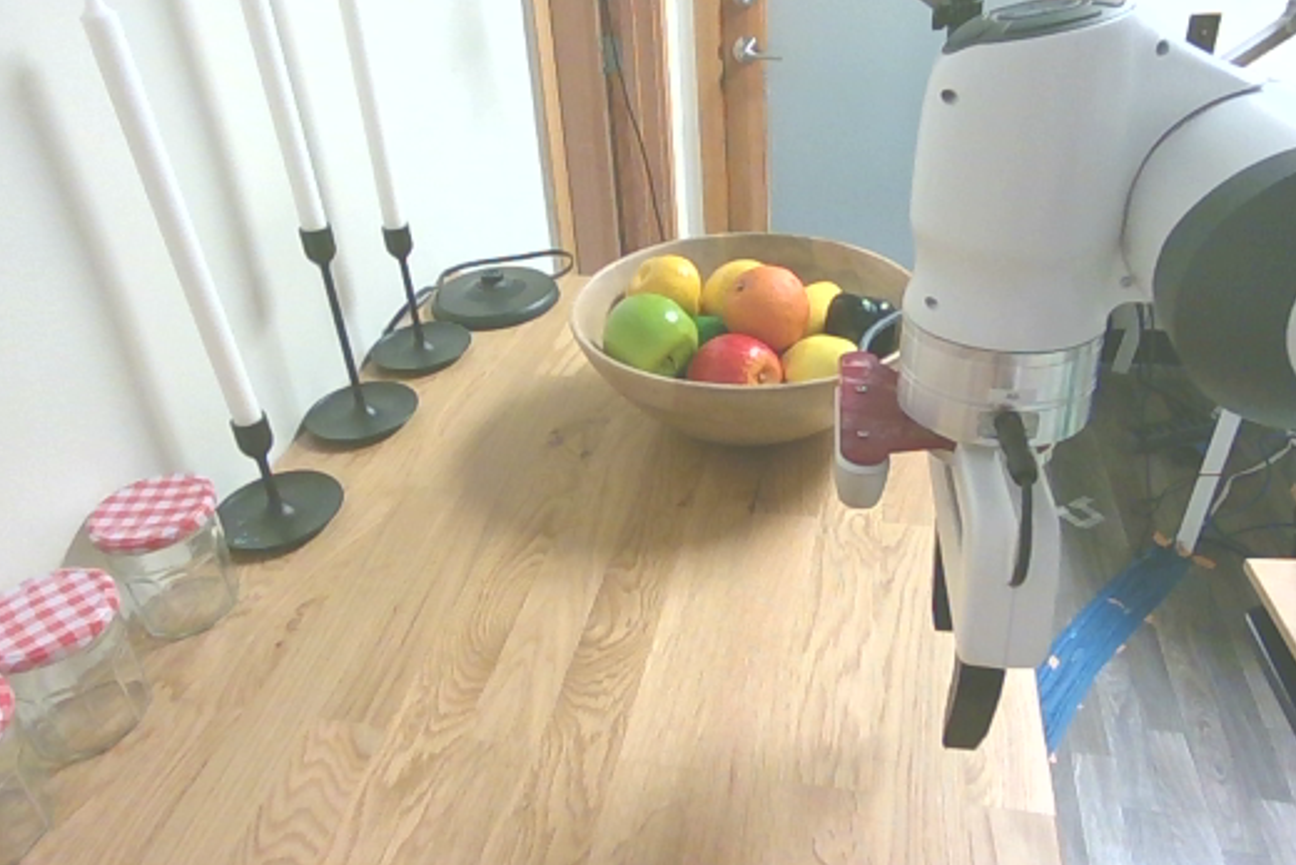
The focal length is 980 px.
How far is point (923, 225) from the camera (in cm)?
41.3
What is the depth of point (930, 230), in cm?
40.8
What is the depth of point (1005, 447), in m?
0.40
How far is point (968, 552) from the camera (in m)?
0.40
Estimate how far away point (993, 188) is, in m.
0.38
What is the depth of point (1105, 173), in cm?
37.8
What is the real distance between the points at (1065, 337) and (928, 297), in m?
0.06
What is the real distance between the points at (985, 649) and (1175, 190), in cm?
19.4
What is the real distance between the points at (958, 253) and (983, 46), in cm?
8.0
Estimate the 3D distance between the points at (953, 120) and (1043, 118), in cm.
3.4
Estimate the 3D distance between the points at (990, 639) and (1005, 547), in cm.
4.2
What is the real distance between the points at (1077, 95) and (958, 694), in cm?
28.3
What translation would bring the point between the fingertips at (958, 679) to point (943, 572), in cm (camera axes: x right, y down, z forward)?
-0.3, -5.5, 1.8
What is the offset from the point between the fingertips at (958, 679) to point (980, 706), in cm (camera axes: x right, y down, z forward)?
-0.8, -0.6, -6.2
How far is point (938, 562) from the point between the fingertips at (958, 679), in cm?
6.4
